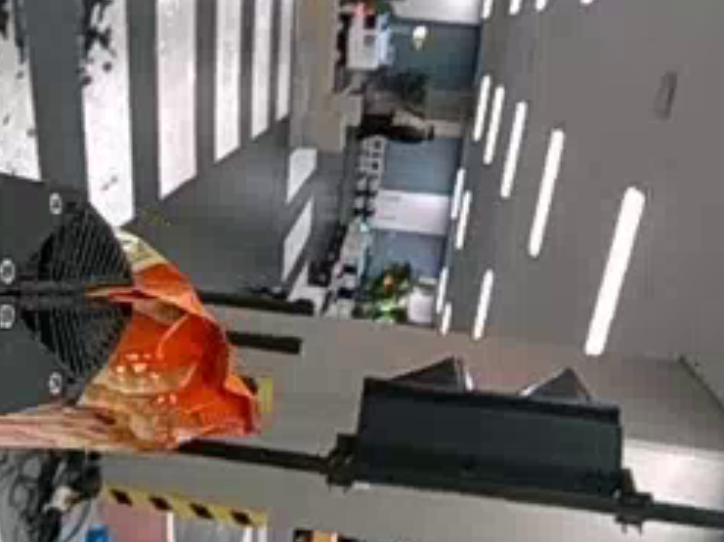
distance from camera to the point at (x=546, y=493)?
[A] 2.6ft [B] 5.5ft
[B] 5.5ft
Find the distance between the point at (x=92, y=115) and the point at (x=54, y=461).
[A] 4.4ft [B] 2.5ft [C] 1.4ft [D] 0.8ft
[A] 4.4ft
Camera distance of the point at (x=92, y=115)?
[A] 7.9ft [B] 16.0ft
[A] 7.9ft
How far off is the point at (x=54, y=461) from whoever took this picture?
[A] 7.7ft [B] 3.7ft
[A] 7.7ft
